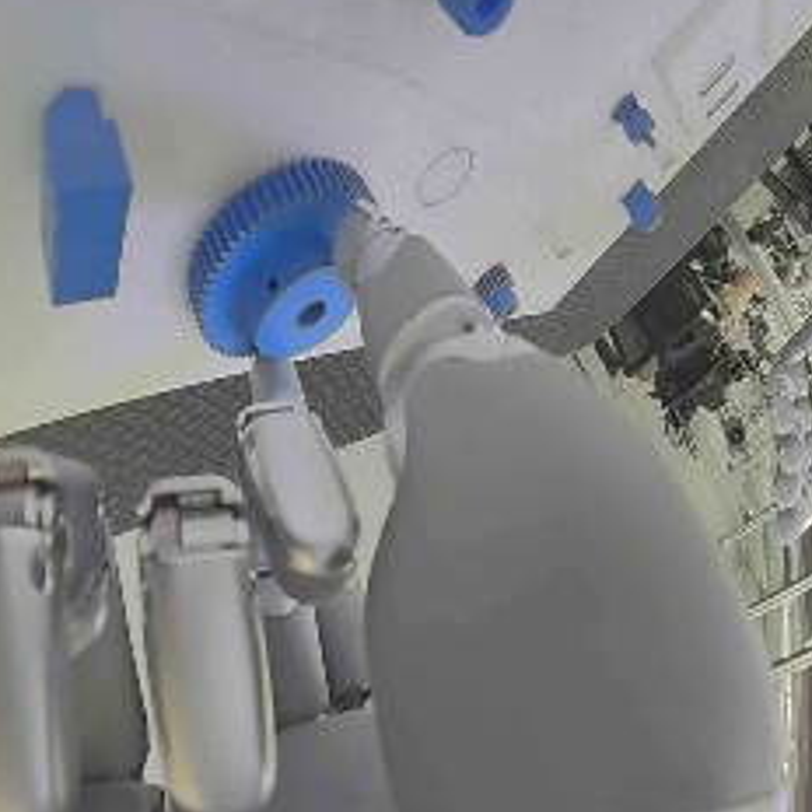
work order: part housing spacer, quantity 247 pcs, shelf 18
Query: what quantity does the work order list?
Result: the work order lists 247 pcs.
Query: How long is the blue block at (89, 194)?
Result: Maybe 32 millimetres.
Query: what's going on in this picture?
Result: a grey robot hand is reaching for a blue gear on a white surface, with other blue parts scattered around and a cluttered room in the background.
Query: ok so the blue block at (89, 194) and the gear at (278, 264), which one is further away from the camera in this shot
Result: The more distant is the gear.
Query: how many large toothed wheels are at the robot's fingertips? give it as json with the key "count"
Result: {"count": 1}
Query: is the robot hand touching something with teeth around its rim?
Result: yes, it is
